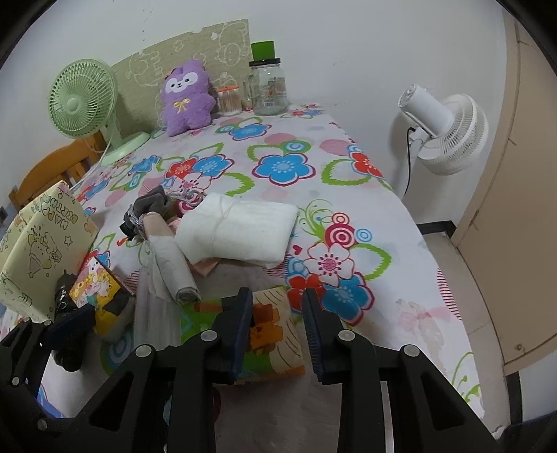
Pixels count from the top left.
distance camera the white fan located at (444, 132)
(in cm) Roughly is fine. Its depth is about 43 cm.
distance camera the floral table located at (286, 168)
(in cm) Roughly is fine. Its depth is about 28 cm.
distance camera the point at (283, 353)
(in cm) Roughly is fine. Its depth is about 10 cm.
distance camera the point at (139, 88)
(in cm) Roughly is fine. Its depth is about 46 cm.
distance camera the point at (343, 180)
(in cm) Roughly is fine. Its depth is about 25 cm.
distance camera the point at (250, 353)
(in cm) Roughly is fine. Its depth is about 10 cm.
